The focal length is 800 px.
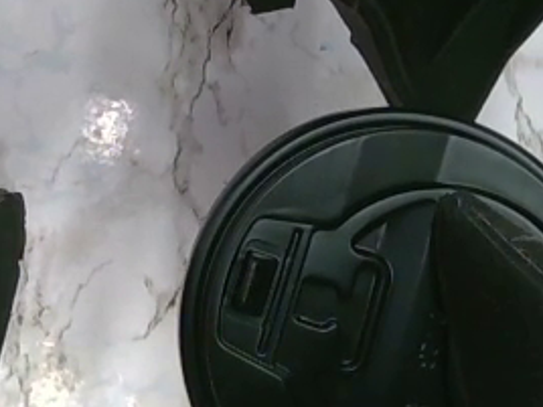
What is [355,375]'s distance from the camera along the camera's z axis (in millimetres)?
152

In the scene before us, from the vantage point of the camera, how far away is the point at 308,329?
151 mm

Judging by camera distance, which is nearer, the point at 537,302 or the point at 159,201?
the point at 537,302

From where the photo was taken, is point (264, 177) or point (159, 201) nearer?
point (264, 177)

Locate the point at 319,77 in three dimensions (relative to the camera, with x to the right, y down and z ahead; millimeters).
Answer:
(17, -45, 279)

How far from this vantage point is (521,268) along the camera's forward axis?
0.107 metres

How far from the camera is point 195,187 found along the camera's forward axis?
272mm

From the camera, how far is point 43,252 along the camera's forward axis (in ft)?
0.867

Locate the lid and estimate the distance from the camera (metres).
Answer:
(337, 327), 0.151 metres

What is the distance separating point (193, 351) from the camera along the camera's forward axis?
0.152 meters

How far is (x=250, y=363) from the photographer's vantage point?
15.0 centimetres

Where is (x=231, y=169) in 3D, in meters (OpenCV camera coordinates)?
(-0.014, -0.012, 0.274)

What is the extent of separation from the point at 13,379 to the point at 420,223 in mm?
164

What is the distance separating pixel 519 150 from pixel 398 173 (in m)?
0.026

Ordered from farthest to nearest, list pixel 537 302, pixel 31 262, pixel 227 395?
pixel 31 262 → pixel 227 395 → pixel 537 302

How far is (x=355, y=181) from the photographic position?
152 millimetres

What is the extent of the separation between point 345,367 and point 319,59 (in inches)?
5.97

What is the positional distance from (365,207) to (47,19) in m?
0.163
